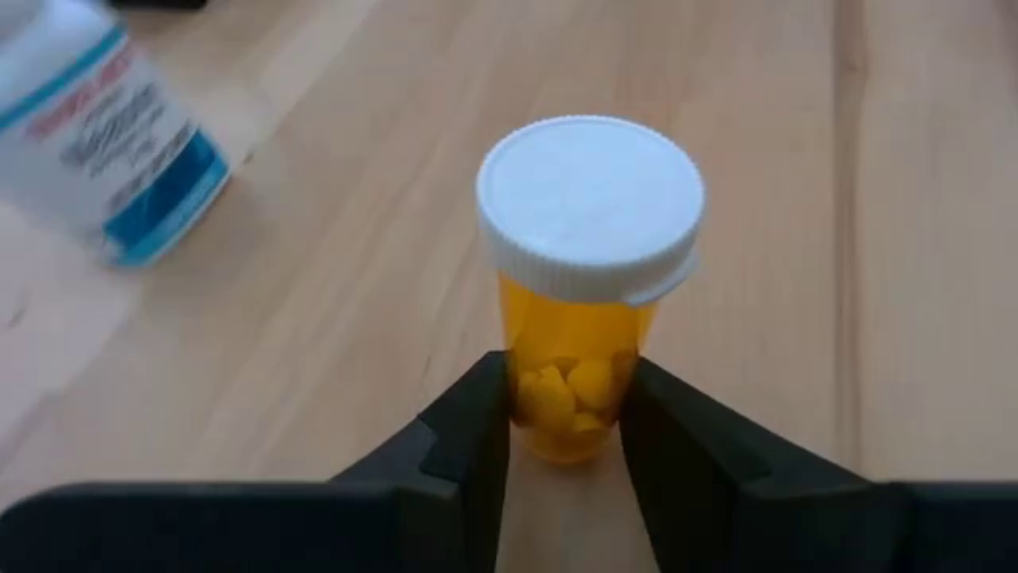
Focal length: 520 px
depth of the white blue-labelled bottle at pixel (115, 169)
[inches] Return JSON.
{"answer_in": 6}
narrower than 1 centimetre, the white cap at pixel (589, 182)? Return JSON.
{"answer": false}
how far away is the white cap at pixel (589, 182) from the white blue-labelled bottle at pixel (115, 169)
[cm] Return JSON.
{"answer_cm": 15}
